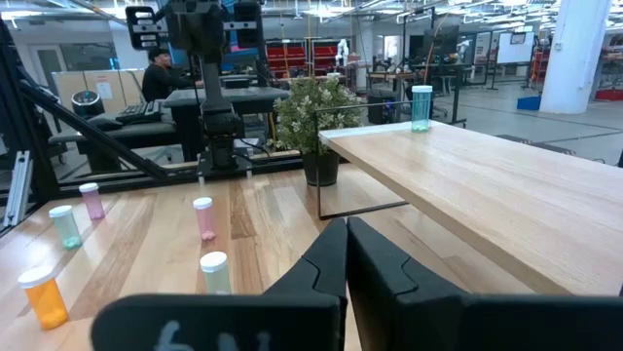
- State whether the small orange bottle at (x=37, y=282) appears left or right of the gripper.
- left
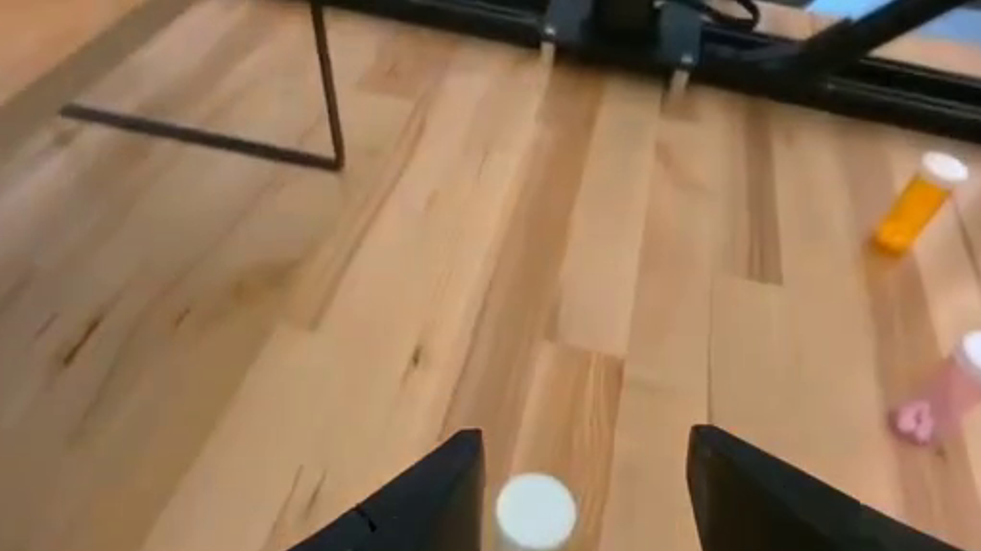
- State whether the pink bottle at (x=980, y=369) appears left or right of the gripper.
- right
